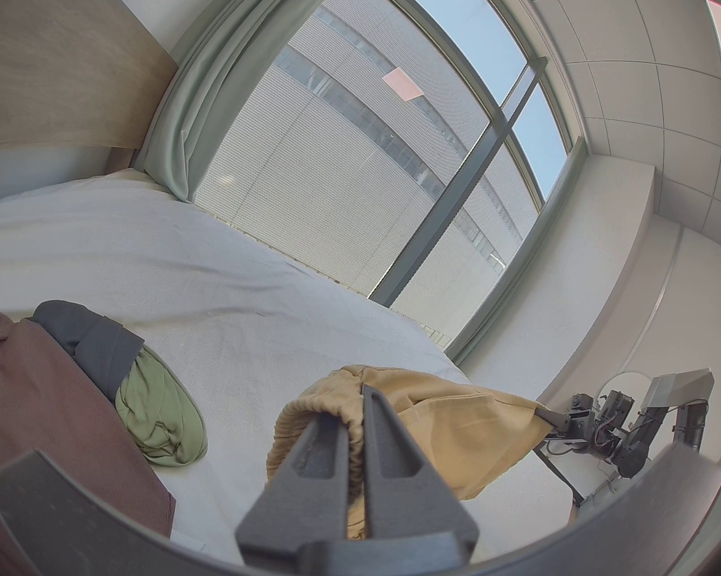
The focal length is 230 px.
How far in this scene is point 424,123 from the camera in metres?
1.166

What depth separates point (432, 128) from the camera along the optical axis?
1.203 m

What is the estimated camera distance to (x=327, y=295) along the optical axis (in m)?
1.002

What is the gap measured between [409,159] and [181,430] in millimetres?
1497

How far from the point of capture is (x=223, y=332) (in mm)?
403

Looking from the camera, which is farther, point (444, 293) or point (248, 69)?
point (444, 293)

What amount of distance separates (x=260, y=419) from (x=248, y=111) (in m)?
1.167

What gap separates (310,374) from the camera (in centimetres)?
48.5

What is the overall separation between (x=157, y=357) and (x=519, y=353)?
2.259 m

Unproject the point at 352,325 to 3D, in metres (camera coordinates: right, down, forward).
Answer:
(-0.030, 0.146, 0.885)

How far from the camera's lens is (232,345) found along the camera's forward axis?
15.59 inches

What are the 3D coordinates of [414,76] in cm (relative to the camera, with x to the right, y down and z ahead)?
(32.8, -121.3, 99.7)

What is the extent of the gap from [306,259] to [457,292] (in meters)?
1.259

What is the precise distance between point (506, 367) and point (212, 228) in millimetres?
2278

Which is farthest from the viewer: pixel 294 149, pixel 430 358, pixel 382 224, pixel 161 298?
pixel 382 224

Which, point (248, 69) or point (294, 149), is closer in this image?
point (248, 69)

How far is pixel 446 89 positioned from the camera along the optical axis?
109.9cm

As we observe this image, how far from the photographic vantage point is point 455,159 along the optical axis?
137.3 centimetres

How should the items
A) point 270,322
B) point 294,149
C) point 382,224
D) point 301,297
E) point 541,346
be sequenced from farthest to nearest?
point 541,346 → point 382,224 → point 294,149 → point 301,297 → point 270,322

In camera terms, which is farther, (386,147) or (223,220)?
(386,147)

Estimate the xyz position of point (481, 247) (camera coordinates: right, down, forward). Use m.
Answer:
(0.992, -0.319, 1.743)

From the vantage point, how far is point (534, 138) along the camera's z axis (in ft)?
4.812

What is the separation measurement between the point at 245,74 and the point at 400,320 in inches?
59.26
